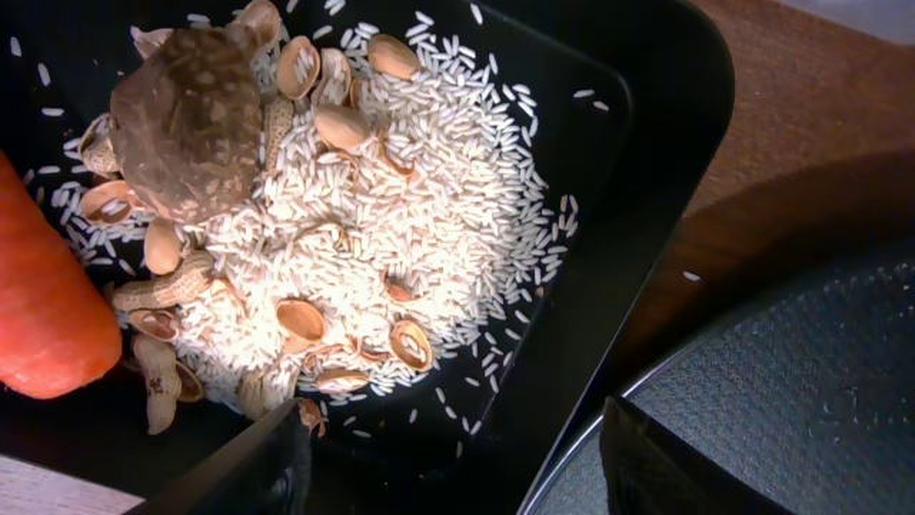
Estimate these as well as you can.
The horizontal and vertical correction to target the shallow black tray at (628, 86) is 2.2 inches right and 2.2 inches up.
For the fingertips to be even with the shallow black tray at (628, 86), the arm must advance 3.6 inches.
